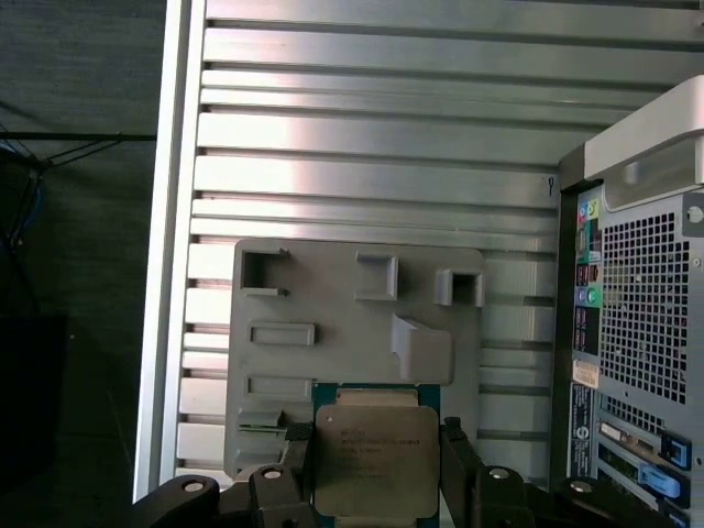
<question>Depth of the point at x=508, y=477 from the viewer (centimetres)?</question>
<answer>10.9</answer>
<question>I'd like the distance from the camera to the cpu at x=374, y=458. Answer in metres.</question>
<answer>0.149</answer>
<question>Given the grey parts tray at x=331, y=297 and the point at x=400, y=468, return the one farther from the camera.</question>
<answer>grey parts tray at x=331, y=297</answer>
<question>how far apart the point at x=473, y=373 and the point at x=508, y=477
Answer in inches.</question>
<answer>11.1</answer>
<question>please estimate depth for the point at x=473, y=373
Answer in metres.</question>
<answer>0.380</answer>
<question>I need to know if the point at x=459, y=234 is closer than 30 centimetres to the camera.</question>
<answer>nope</answer>
